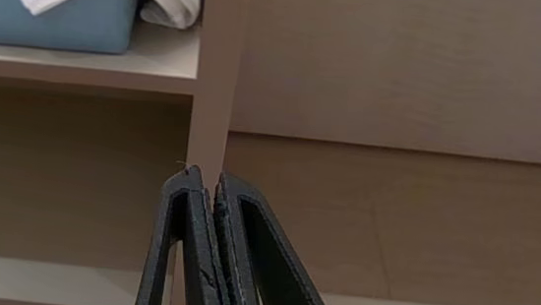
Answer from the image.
the camera and the spot at pixel <368, 291> more than 70 centimetres apart?

Yes

So how far away from us is the spot at pixel <136, 105> in this picture?

Maybe 115.1 centimetres.

Compute the depth of the spot at pixel <423, 228> in camera coordinates.

I'd say 113.7 centimetres.

